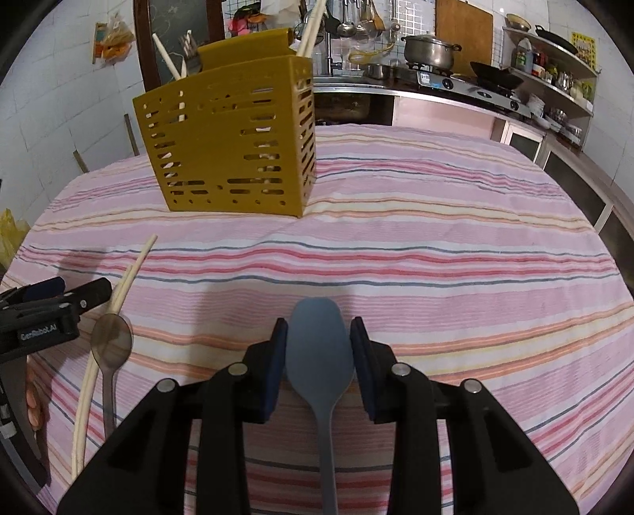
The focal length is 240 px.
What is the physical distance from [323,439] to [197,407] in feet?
0.161

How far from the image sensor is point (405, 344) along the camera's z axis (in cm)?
12.4

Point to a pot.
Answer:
(430, 52)

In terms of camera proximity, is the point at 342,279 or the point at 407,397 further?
the point at 342,279

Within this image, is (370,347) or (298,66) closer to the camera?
(370,347)

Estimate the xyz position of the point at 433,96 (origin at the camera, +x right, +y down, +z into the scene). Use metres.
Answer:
(0.456, -0.647, 0.721)

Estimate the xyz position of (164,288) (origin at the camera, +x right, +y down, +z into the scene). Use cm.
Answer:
(-11.3, 2.1, 15.4)

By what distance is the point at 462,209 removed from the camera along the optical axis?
0.656 ft

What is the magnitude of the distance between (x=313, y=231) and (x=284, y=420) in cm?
13.2

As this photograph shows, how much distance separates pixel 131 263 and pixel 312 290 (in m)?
0.167

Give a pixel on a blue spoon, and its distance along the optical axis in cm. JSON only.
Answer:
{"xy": [319, 333], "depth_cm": 10.5}

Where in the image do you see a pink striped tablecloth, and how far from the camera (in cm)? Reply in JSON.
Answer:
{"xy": [436, 246], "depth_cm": 17.0}

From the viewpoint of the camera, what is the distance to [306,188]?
0.671 feet

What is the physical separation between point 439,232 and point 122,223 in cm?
32.9

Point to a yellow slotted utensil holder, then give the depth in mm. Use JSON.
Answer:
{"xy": [230, 151], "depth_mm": 170}

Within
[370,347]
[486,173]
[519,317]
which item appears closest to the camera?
[370,347]

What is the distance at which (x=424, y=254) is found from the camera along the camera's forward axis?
165 mm

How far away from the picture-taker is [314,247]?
0.174 meters

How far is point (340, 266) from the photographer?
161 millimetres

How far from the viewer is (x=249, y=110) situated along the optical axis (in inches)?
5.67

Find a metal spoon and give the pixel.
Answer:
(112, 345)

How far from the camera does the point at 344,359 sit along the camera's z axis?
0.097 metres
